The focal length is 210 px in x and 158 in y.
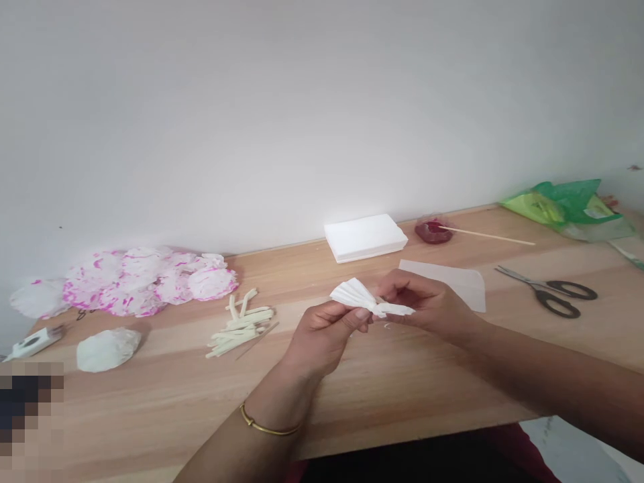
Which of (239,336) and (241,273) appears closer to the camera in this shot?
(239,336)

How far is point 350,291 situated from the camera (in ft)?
0.800

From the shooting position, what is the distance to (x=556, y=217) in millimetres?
405

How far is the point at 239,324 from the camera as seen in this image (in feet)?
1.137

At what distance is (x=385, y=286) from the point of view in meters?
0.235

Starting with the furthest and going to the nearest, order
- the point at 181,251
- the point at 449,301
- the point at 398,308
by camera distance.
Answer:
1. the point at 181,251
2. the point at 449,301
3. the point at 398,308

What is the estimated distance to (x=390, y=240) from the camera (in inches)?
15.16

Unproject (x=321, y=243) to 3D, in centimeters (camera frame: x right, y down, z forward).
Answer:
(-0.2, 0.6, 46.0)

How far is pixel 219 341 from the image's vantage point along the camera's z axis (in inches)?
13.13

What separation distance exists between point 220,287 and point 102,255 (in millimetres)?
222

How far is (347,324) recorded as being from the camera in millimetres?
231

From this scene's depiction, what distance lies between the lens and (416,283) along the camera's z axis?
23.3cm

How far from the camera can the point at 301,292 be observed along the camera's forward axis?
0.384 metres

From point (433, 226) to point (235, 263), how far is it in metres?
0.430

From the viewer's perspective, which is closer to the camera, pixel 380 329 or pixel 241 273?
pixel 380 329

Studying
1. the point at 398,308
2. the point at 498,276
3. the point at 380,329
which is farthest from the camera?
the point at 498,276

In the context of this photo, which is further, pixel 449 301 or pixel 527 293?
pixel 527 293

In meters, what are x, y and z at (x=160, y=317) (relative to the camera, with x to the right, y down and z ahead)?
(-0.308, 0.190, 0.394)

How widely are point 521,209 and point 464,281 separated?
24.4 cm

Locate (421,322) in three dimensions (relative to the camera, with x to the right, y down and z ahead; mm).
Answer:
(102, 110, 222)

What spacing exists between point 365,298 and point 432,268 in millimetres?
209

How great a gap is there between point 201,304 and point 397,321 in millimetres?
363

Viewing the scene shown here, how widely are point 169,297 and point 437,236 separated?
0.521 metres
